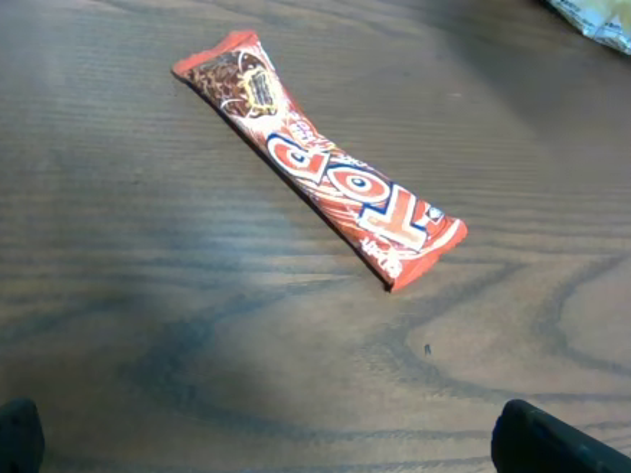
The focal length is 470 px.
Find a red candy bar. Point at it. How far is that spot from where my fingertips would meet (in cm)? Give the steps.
Where the fingertips would meet: pixel (259, 426), depth ~ 9.5 cm
Red candy bar: pixel (399, 231), depth ~ 23.1 cm
Ahead = object depth - fingertip depth = 23.1 - 9.5 = 13.6 cm
Right of the fingertips ~ 6.8 cm
Down from the fingertips ~ -4.8 cm
Total distance = sqrt(ahead**2 + right**2 + down**2) = sqrt(13.6**2 + 6.8**2 + (-4.8)**2) = 15.9 cm
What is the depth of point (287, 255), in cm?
23.1
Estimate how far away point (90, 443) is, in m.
0.176
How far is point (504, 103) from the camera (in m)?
0.328
